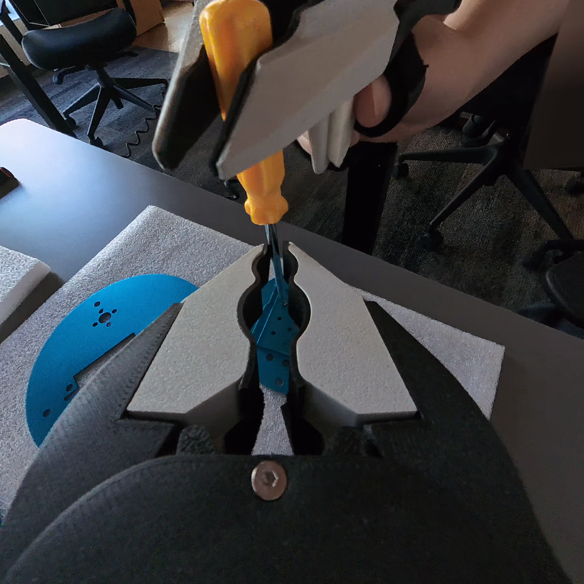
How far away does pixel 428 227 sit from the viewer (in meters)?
1.024

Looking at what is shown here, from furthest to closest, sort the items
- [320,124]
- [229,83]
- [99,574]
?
[320,124] > [229,83] > [99,574]

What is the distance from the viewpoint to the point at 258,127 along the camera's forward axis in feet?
0.233

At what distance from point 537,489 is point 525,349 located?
66 millimetres

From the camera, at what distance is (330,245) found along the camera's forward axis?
0.722 ft

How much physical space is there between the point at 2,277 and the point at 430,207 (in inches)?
49.73

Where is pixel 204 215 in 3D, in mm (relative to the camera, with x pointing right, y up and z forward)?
(-76, 67, 249)

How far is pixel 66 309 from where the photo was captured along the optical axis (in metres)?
0.208

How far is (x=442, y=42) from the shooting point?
0.143m

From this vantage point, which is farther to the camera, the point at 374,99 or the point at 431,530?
the point at 374,99

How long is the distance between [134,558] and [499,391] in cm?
17.6

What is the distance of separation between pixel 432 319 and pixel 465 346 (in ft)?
0.071

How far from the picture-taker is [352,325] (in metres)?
0.088

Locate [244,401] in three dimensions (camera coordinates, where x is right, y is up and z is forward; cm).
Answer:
(-1.2, -2.6, 7.4)

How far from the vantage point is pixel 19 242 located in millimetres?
252

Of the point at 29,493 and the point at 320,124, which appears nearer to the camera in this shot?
the point at 29,493

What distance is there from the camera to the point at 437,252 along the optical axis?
105.8 cm

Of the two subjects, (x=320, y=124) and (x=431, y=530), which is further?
(x=320, y=124)

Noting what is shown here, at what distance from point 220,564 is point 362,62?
11.2 centimetres

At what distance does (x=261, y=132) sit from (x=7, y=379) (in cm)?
22.7

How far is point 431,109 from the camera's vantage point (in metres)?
0.165

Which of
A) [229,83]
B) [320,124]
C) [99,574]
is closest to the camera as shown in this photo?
[99,574]

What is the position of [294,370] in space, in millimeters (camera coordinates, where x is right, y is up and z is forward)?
(0, -19, 75)
